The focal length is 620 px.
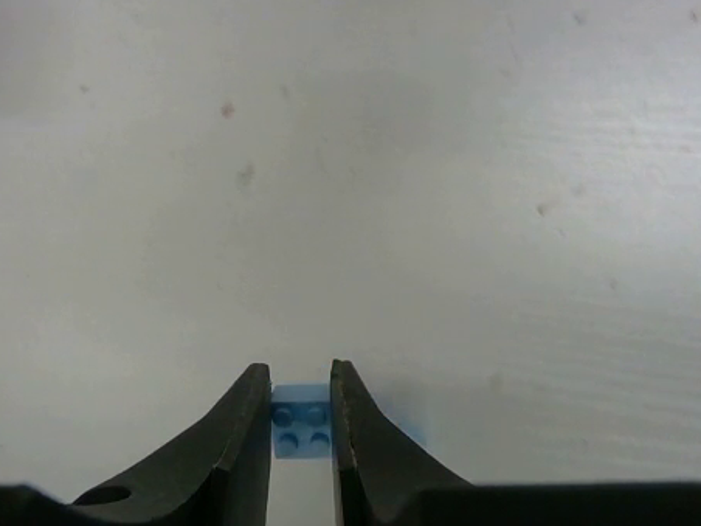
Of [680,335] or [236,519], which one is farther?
[680,335]

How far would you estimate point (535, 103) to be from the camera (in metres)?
0.21

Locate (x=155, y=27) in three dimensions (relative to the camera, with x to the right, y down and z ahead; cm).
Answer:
(-8.0, -9.6, 25.2)

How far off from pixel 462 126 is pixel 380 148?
3.0cm

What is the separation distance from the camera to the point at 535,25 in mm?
211

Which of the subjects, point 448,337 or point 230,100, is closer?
point 448,337

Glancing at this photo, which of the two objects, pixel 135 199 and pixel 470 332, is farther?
pixel 135 199

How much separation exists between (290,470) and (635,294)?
0.447ft

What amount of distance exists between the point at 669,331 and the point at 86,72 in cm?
24.6

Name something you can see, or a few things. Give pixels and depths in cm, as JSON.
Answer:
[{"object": "lone light blue flat brick", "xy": [301, 427], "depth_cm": 13.7}]

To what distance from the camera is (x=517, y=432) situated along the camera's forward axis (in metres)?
0.21

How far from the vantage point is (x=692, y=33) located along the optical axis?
0.20m

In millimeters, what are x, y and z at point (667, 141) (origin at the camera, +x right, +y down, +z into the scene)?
(100, -38, 198)

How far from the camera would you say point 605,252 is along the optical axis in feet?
0.66

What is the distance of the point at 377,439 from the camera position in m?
0.10

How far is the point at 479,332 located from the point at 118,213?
0.507 ft

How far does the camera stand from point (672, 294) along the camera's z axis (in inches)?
7.72

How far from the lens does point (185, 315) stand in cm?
24.4
